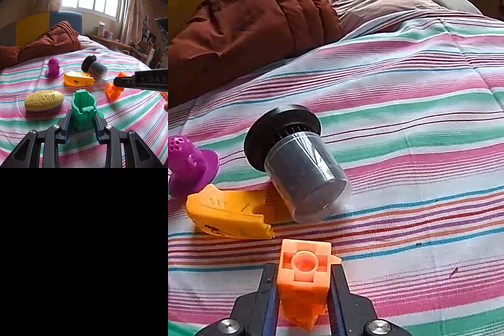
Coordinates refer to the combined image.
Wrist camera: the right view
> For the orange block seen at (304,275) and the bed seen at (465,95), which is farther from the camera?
the bed
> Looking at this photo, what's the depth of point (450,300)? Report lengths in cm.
approx. 13.4 centimetres
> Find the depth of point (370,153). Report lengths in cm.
approx. 21.4 centimetres
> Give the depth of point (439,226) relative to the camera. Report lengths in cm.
approx. 16.6 centimetres
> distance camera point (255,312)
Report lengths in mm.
approx. 79 millimetres
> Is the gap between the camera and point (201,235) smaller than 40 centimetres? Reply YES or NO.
YES
